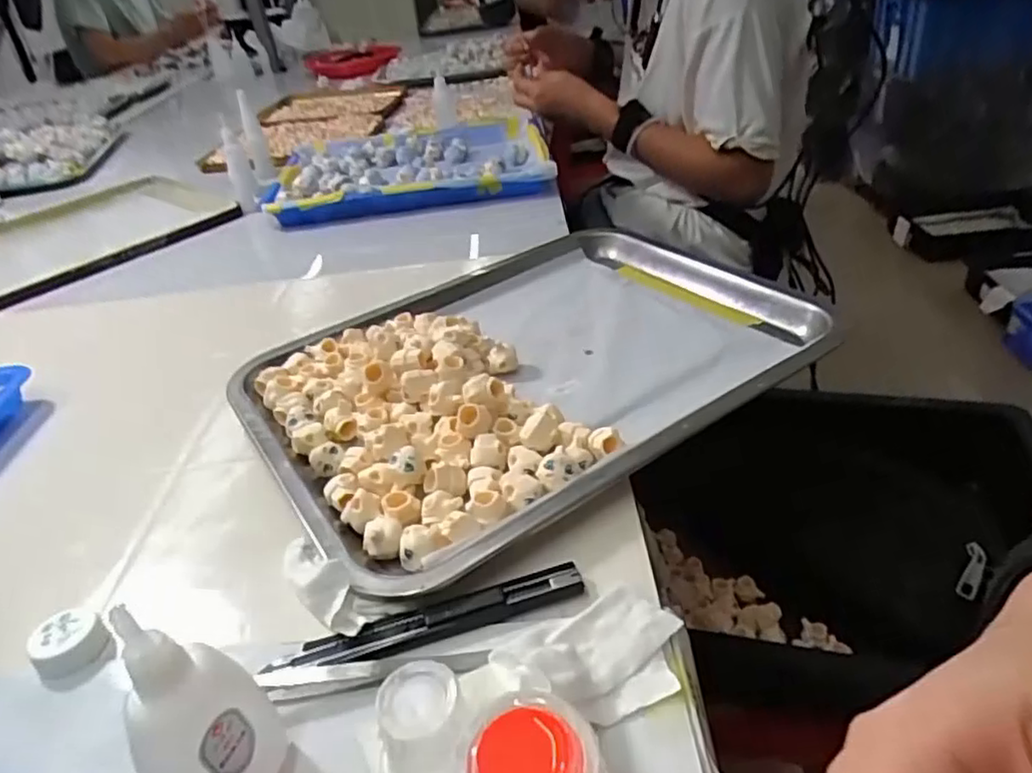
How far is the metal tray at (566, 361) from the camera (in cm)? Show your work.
Opposite edges: (351, 587), (823, 306)
Physical span ≈ 36.4 cm
Span in the image = √((823 - 351)² + (587 - 306)²) = 549 px
Focal length ≈ 670 px
Distance = focal length × physical span / span in the image = 670 × 36.4 / 549 = 44.4 cm
